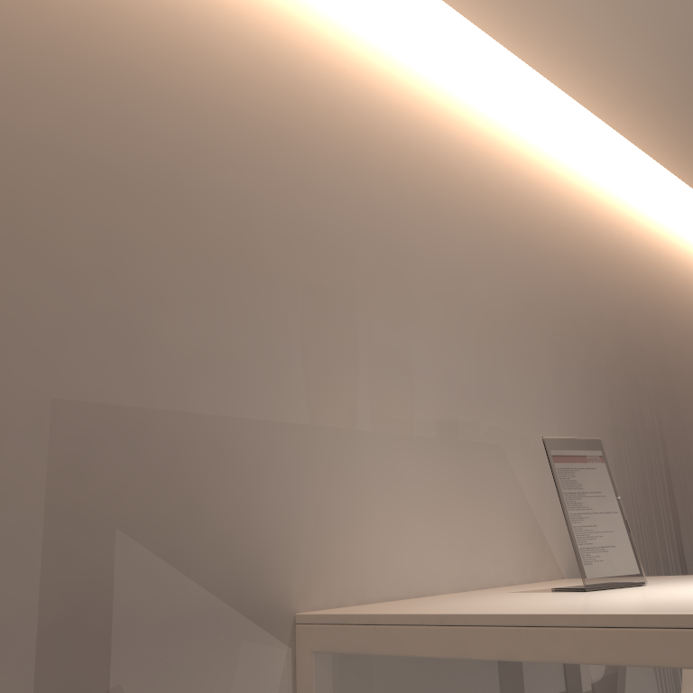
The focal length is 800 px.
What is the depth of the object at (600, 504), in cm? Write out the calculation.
Endpoints: (590, 438), (599, 589)
Actual size ≈ 33.4 cm
Size in the image = √((599 - 590)² + (589 - 438)²) = 151 px
Depth = focal length · actual size / size in the image = 800 · 33.4 / 151 = 177.0 cm
